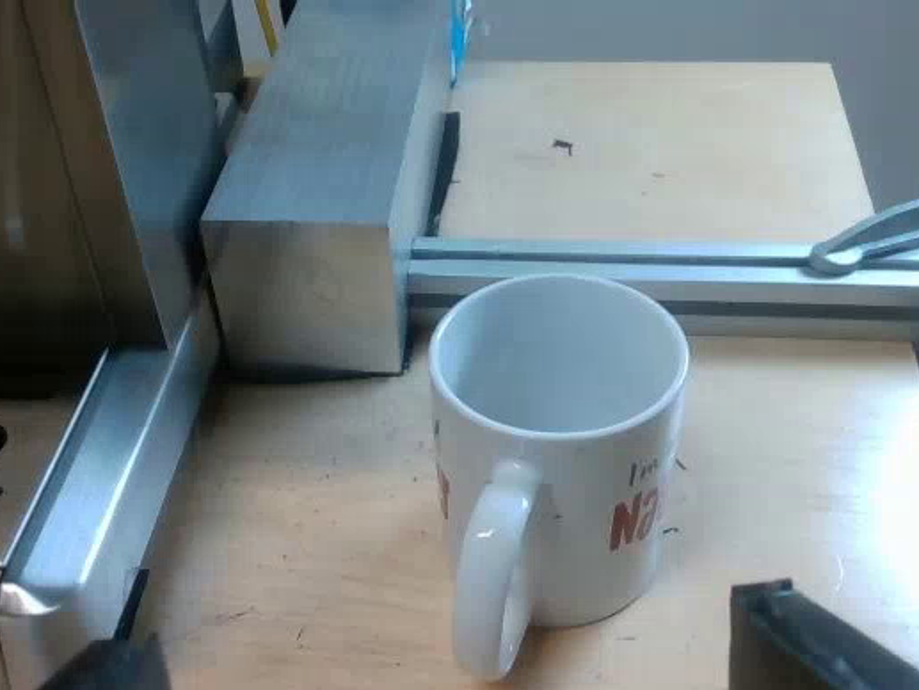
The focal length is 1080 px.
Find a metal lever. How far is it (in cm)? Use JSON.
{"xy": [891, 232], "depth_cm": 46.3}
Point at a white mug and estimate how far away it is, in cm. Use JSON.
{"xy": [559, 465], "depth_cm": 31.9}
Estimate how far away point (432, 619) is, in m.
0.38
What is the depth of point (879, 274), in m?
0.46
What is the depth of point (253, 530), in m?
0.42
